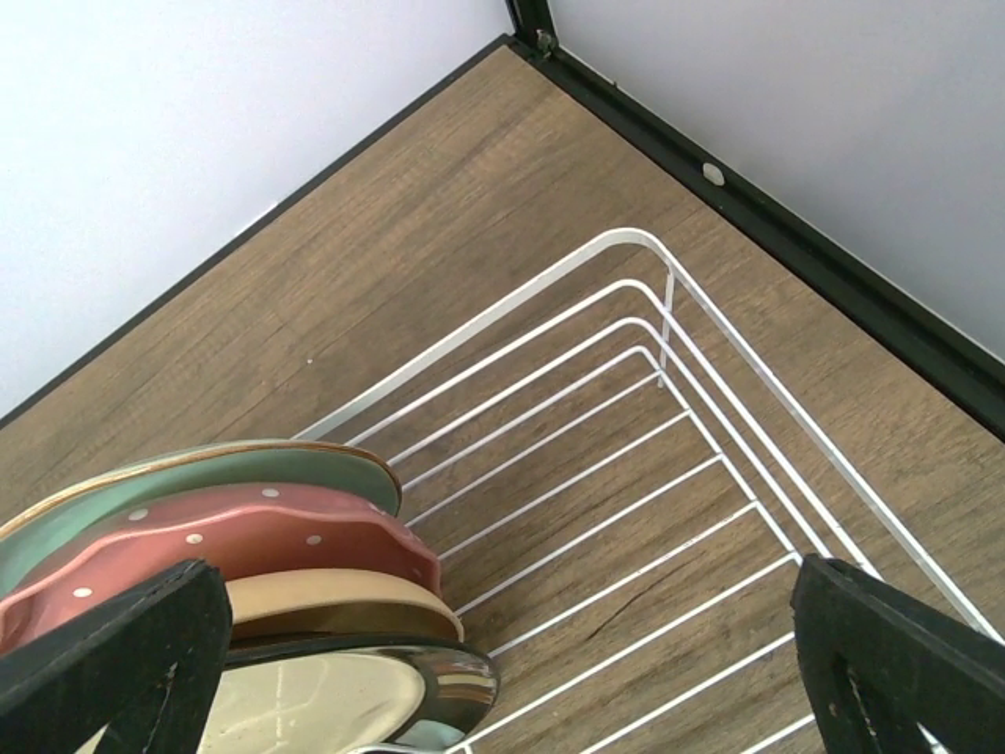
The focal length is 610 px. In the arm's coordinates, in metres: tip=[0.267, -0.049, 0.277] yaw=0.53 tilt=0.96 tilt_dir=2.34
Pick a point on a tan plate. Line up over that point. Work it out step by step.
Tan plate: at (316, 600)
Where the gripper would land: (670, 666)
Gap right in the picture ~ -0.105 m
Gap up in the picture ~ 0.015 m
Picture right, in the arm's axes = (cos(yaw), sin(yaw)) = (cos(0.53), sin(0.53)) = (0.863, 0.506)
Picture up, in the arm's axes = (-sin(yaw), cos(yaw)) = (-0.506, 0.863)
Move = gap right * picture right + gap up * picture up = -0.105 * (0.863, 0.506) + 0.015 * (-0.506, 0.863) = (-0.098, -0.040) m
Target = tip + move = (0.267, -0.049) + (-0.098, -0.040) = (0.169, -0.089) m
Length of the move = sqrt((-0.098)**2 + (-0.040)**2) = 0.106 m
Lined up already (within 0.02 m)? 0.106 >= 0.02, so no
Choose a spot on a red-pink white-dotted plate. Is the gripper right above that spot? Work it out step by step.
Red-pink white-dotted plate: at (253, 530)
Where the gripper would land: (670, 666)
Gap right in the picture ~ -0.134 m
Gap up in the picture ~ 0.041 m
Picture right, in the arm's axes = (cos(yaw), sin(yaw)) = (cos(0.53), sin(0.53)) = (0.863, 0.506)
Picture up, in the arm's axes = (-sin(yaw), cos(yaw)) = (-0.506, 0.863)
Move = gap right * picture right + gap up * picture up = -0.134 * (0.863, 0.506) + 0.041 * (-0.506, 0.863) = (-0.136, -0.032) m
Target = tip + move = (0.267, -0.049) + (-0.136, -0.032) = (0.131, -0.081) m
Length of the move = sqrt((-0.136)**2 + (-0.032)**2) = 0.140 m
Lined up (within 0.02 m)? 0.140 >= 0.02, so no
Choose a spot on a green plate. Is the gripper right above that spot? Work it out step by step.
Green plate: at (33, 534)
Where the gripper would land: (670, 666)
Gap right in the picture ~ -0.206 m
Gap up in the picture ~ 0.037 m
Picture right, in the arm's axes = (cos(yaw), sin(yaw)) = (cos(0.53), sin(0.53)) = (0.863, 0.506)
Picture up, in the arm's axes = (-sin(yaw), cos(yaw)) = (-0.506, 0.863)
Move = gap right * picture right + gap up * picture up = -0.206 * (0.863, 0.506) + 0.037 * (-0.506, 0.863) = (-0.196, -0.072) m
Target = tip + move = (0.267, -0.049) + (-0.196, -0.072) = (0.071, -0.121) m
Length of the move = sqrt((-0.196)**2 + (-0.072)**2) = 0.209 m
Lined up (within 0.02 m)? 0.209 >= 0.02, so no
